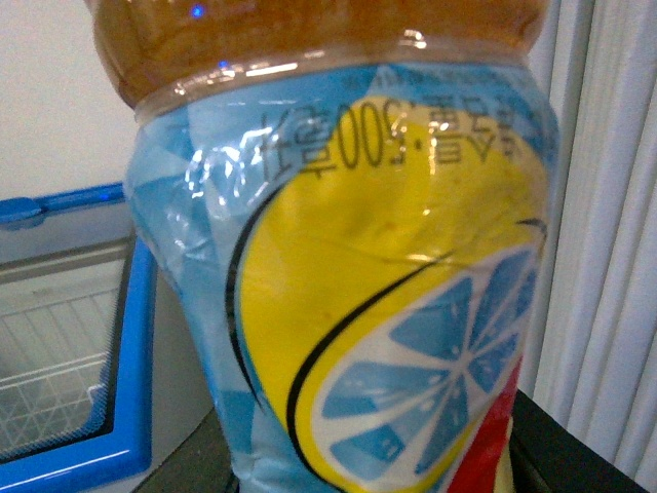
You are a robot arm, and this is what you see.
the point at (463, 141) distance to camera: 6.6 cm
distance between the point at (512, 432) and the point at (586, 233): 37.4 cm
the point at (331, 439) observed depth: 6.4 cm
